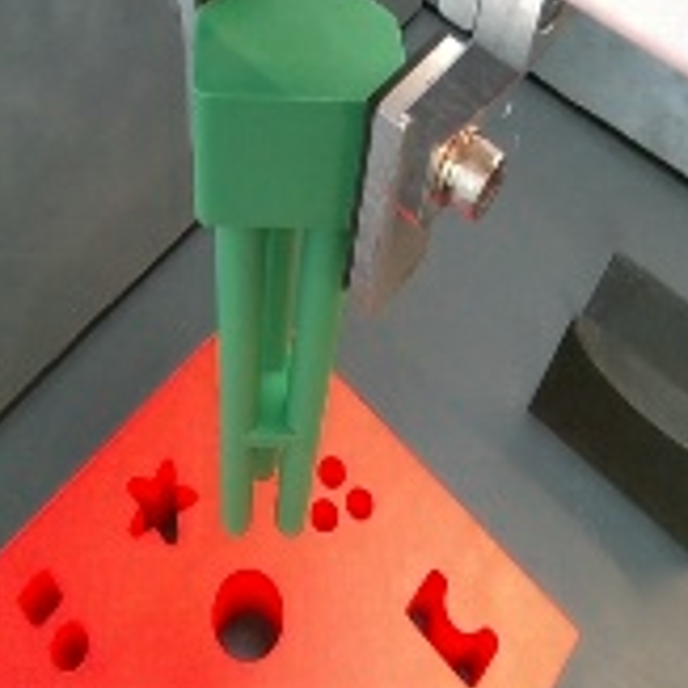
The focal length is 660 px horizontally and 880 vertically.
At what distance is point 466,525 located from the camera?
0.36 m

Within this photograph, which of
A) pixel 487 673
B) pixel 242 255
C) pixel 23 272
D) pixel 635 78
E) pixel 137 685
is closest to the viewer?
pixel 242 255

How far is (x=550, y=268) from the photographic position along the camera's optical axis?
1.688ft

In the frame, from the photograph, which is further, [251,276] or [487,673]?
[487,673]

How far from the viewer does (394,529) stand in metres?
0.35

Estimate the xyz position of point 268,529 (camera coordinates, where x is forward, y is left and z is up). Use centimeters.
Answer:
(34.3, 4.0, -7.2)

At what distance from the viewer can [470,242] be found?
0.52 m

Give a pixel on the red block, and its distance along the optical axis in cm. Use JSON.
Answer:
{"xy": [27, 647], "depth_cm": 30.1}

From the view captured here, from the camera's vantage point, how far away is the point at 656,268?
527 millimetres

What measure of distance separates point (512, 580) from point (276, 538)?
121 mm

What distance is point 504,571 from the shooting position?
0.35 metres

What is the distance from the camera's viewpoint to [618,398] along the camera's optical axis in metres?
0.40

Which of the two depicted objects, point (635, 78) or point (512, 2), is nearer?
point (512, 2)

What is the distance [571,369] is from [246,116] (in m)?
0.33

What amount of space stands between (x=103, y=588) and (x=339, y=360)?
0.650ft

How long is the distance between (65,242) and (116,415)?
3.69 inches

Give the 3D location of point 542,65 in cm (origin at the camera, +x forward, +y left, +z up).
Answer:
(60.5, -17.3, 18.5)

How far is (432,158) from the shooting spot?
11.5 centimetres
